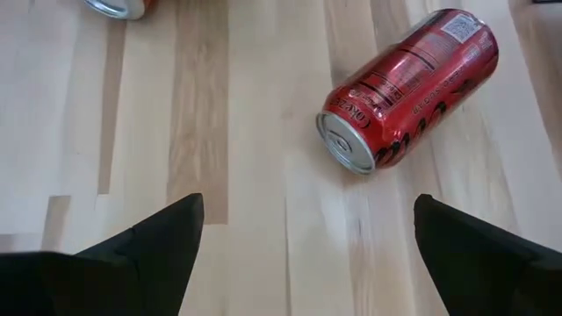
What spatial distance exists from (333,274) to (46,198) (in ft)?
0.716

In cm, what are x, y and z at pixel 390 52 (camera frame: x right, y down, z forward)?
(6.9, -6.9, 18.3)

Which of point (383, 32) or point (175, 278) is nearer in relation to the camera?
point (175, 278)

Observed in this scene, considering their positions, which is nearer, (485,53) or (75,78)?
(485,53)

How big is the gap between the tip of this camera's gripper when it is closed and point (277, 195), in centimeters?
10.6

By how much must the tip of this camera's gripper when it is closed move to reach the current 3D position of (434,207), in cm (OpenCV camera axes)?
(3.8, -0.3, -1.7)

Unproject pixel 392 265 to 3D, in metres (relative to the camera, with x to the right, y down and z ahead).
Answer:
(0.077, 0.076, 0.202)

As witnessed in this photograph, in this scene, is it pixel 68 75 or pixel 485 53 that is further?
pixel 68 75

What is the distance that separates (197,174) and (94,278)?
0.170 metres

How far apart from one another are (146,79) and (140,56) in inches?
0.90

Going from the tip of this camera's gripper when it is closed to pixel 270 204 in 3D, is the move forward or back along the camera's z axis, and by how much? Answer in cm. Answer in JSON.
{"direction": "forward", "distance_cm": 10.3}

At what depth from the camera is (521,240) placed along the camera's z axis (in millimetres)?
72

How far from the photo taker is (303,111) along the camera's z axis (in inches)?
9.11

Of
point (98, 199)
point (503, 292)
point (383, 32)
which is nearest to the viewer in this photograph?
point (503, 292)

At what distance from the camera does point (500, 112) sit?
23.5 centimetres

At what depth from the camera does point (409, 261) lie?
20.3 centimetres

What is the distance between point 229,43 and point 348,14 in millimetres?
110

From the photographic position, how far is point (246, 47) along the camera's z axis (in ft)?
0.804

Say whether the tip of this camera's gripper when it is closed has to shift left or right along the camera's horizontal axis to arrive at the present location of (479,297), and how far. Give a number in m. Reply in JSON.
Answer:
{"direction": "right", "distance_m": 0.041}

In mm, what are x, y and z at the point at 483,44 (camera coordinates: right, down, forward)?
(127, -73, 179)

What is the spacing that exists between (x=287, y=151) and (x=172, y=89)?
10.8cm

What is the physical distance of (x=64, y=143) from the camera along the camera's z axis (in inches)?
8.69

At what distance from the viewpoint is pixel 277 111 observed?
9.10 inches

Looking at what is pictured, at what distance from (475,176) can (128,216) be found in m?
0.265

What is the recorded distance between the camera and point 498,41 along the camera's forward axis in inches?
9.95

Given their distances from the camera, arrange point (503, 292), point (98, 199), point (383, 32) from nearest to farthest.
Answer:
point (503, 292) < point (98, 199) < point (383, 32)

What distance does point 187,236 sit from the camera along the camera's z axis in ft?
0.289
